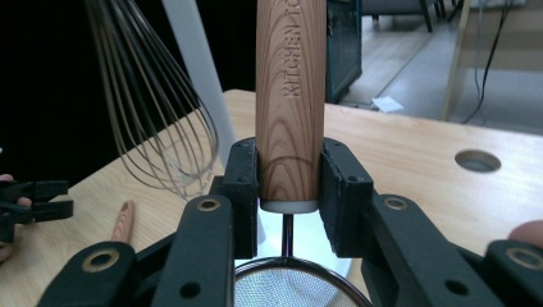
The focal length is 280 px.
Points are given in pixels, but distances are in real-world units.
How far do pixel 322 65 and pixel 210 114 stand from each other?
136 mm

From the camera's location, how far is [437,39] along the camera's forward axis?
8.069 feet

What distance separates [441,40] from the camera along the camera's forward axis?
2422 mm

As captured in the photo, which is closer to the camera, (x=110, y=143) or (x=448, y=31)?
(x=110, y=143)

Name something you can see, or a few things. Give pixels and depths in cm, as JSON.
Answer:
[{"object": "small strainer", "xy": [290, 96], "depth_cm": 9.1}]

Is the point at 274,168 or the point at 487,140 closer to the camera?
the point at 274,168

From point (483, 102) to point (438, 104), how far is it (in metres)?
0.225

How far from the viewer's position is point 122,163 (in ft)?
1.724

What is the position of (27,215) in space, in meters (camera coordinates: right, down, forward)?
(-0.292, 0.074, 0.331)

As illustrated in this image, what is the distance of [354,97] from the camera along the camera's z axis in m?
1.914

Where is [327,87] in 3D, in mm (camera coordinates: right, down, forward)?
(347, -405, 1688)

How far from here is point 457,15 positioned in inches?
108.97

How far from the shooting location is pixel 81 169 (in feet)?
3.771

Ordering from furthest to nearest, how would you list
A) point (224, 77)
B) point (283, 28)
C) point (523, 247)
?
point (224, 77), point (283, 28), point (523, 247)

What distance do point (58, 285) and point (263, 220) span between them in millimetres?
289

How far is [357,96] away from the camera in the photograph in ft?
6.325

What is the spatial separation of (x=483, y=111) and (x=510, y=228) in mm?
1570

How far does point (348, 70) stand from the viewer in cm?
193.6
